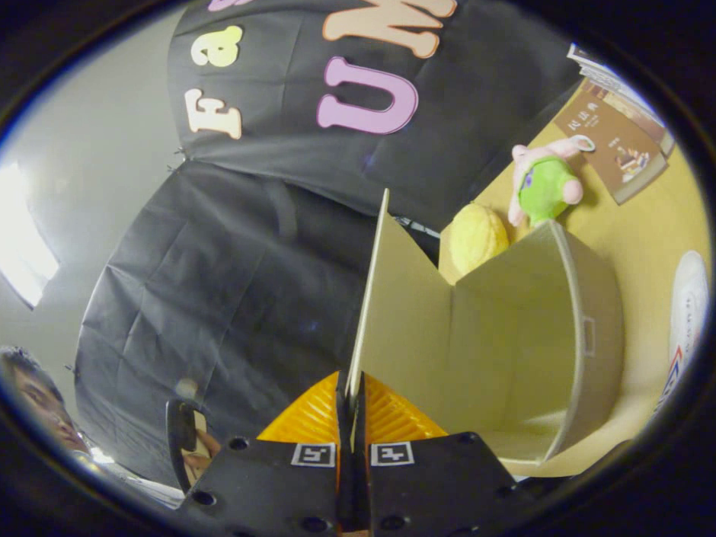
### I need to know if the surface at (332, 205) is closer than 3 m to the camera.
Yes.

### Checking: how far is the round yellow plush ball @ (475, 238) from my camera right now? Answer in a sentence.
From where the picture was taken, the round yellow plush ball @ (475, 238) is about 0.526 m away.

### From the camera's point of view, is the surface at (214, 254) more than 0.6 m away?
Yes.

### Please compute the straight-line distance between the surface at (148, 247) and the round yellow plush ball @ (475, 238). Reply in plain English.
Straight-line distance, the surface at (148, 247) to the round yellow plush ball @ (475, 238): 1.245 m.

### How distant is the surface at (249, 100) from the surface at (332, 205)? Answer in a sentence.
distance from the surface at (332, 205) to the surface at (249, 100) is roughly 0.679 m

